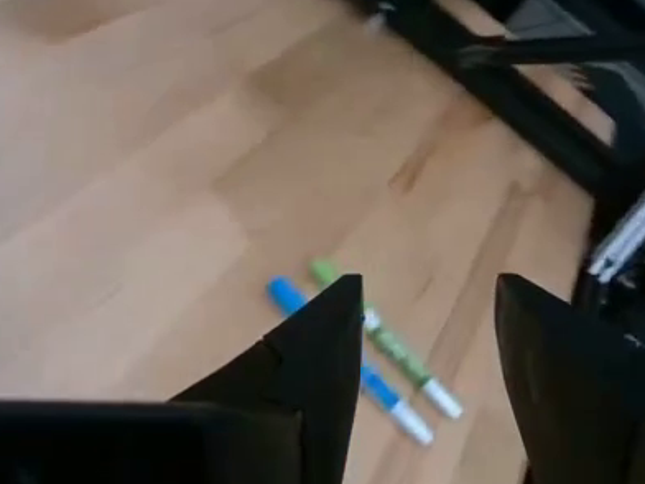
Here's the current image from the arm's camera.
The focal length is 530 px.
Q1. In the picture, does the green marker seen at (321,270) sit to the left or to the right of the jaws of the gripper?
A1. left

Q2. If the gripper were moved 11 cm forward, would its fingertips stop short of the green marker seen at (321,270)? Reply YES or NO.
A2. YES

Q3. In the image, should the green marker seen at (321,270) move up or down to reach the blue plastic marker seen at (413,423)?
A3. down

